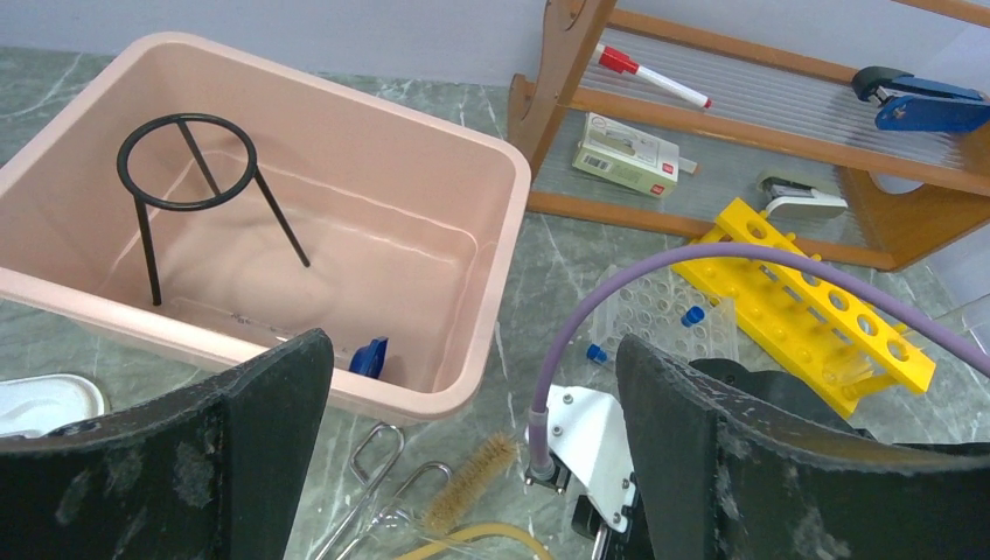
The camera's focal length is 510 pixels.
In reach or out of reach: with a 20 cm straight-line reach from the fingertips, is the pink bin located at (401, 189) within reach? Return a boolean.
False

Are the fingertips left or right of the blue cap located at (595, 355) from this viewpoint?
Left

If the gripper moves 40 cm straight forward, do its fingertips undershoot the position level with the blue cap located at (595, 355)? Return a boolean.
False

